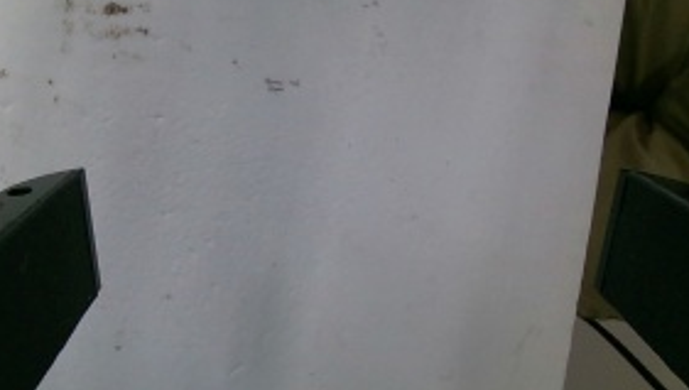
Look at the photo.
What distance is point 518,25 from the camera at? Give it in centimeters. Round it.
26
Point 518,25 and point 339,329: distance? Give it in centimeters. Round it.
17
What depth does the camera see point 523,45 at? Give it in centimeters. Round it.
26
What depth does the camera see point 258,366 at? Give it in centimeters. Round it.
26
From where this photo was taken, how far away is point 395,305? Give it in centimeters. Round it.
26
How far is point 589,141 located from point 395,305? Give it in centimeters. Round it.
12
